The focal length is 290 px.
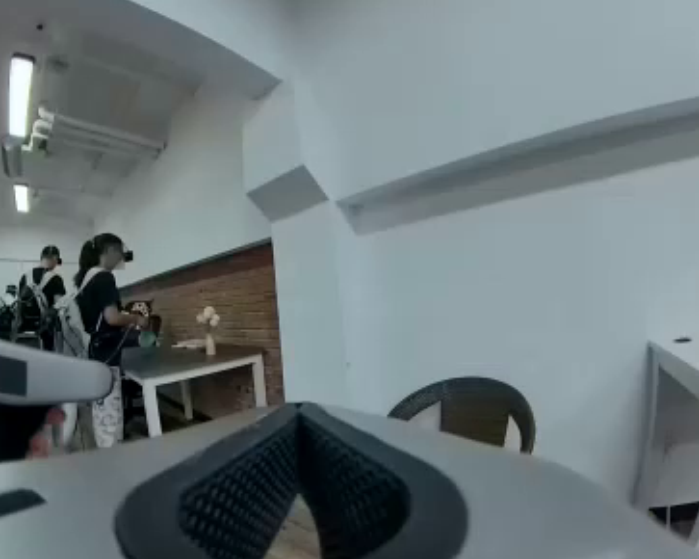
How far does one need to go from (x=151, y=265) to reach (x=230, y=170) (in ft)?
4.98

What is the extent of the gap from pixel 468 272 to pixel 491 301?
0.466 feet

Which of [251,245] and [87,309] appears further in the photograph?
[251,245]

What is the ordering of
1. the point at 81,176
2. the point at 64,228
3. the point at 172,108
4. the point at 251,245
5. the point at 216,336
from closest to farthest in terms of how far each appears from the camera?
the point at 251,245, the point at 216,336, the point at 172,108, the point at 81,176, the point at 64,228

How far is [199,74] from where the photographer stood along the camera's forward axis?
1074 mm

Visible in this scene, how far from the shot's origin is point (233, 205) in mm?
1770

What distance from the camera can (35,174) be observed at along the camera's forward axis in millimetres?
2431

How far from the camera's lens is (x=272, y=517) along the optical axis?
84 millimetres

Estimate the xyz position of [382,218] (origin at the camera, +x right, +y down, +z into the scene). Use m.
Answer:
(0.156, -0.281, 1.343)

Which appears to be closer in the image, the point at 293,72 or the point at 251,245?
the point at 293,72

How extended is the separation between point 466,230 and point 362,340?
64.8cm

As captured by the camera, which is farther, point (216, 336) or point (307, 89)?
point (216, 336)

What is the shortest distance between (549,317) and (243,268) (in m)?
1.74

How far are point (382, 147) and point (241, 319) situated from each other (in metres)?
1.43

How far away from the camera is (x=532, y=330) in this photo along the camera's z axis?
3.323 ft

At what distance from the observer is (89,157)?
2.60 metres

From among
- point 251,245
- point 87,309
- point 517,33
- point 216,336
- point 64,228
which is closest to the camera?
point 517,33

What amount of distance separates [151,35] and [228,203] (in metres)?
1.14

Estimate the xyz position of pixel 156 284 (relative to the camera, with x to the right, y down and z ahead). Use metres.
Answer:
(-2.036, 0.072, 2.673)

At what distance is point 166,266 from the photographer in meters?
2.30

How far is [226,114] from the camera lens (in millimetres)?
1867

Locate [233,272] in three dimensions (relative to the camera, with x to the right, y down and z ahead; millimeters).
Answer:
(-822, -44, 1963)

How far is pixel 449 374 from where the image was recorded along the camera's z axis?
1.17m
